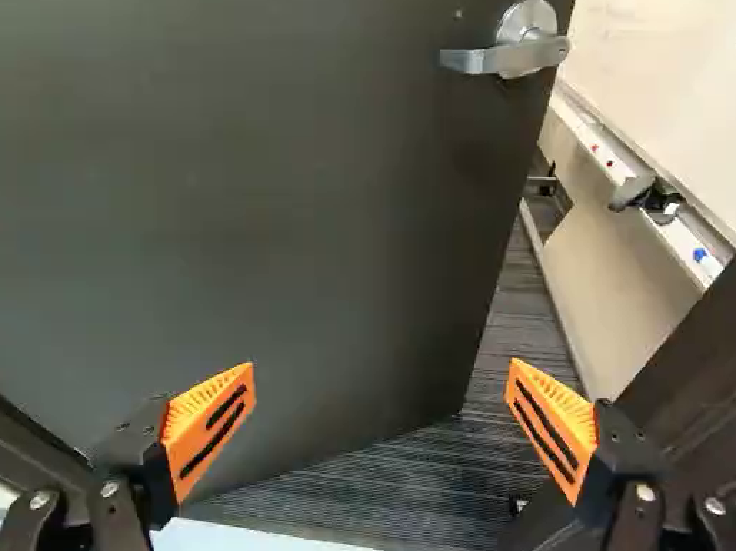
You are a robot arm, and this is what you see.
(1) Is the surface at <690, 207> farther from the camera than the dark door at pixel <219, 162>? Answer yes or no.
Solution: Yes
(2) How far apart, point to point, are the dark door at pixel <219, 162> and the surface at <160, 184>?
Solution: Approx. 7.2 centimetres
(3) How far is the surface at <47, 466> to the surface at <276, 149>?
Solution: Approx. 69.1 centimetres
